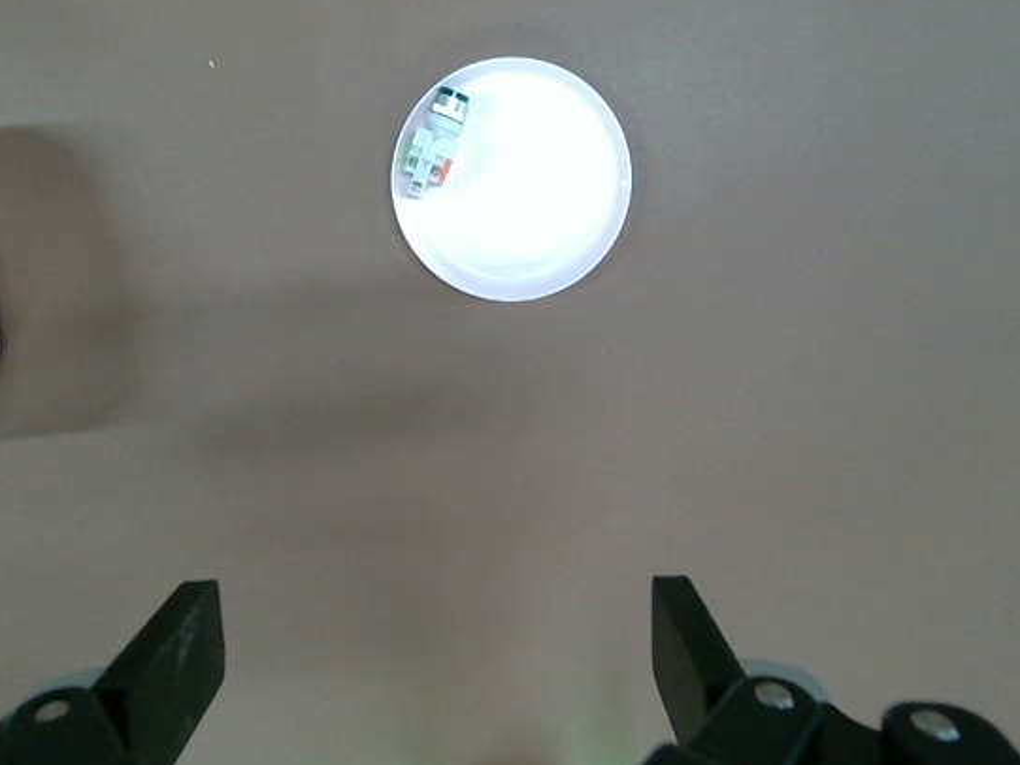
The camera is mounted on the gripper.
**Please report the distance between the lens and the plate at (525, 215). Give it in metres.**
about 0.582 m

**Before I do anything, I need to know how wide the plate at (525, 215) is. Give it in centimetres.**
about 18.6 cm

